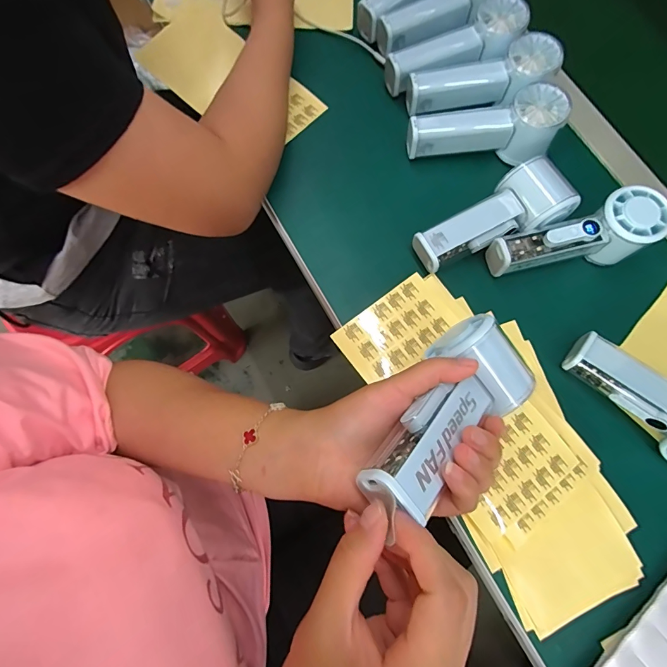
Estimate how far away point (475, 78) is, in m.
0.389
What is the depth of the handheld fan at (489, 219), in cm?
37.4
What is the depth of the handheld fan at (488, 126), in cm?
39.8
